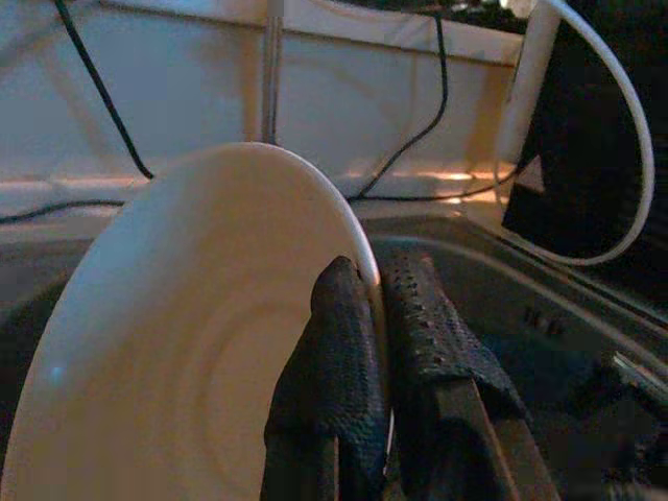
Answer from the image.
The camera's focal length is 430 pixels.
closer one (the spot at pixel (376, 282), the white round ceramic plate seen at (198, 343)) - The spot at pixel (376, 282).
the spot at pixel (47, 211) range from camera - 40.8 cm.
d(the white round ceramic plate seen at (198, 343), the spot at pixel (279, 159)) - 8.7 cm.
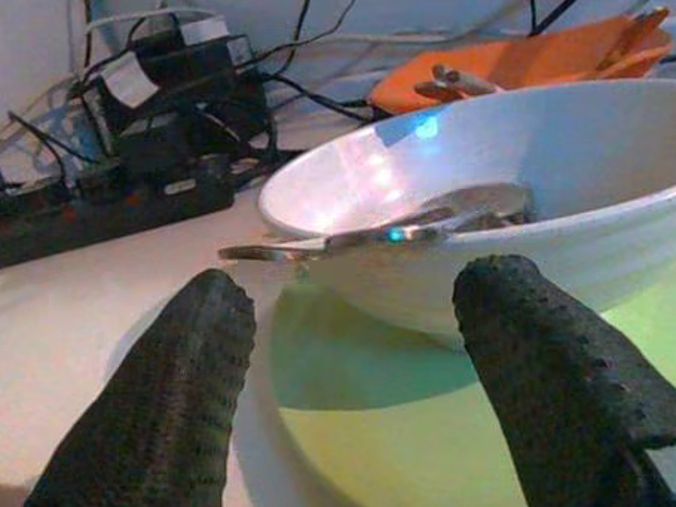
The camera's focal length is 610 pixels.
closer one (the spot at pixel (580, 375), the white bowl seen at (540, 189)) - The spot at pixel (580, 375).
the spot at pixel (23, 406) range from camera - 26.9 cm.
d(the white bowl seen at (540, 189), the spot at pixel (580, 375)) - 19.9 cm.
